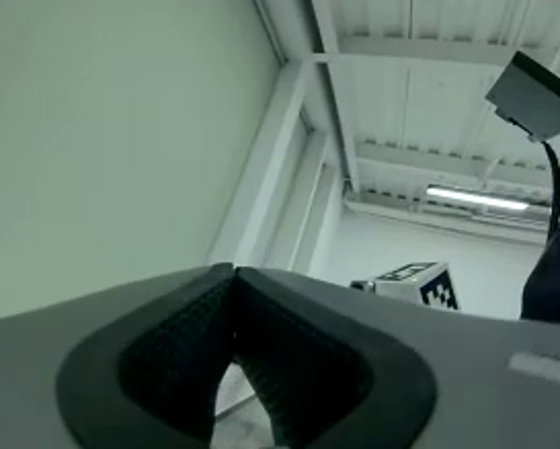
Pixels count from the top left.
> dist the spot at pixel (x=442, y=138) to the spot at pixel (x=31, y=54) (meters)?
3.31 m
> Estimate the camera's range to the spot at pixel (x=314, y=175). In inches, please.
111 in
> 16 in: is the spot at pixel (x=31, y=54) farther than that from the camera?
yep
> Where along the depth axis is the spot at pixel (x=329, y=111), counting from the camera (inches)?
105 in
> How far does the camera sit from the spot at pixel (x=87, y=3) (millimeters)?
604 mm
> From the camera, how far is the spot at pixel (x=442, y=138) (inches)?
115 in
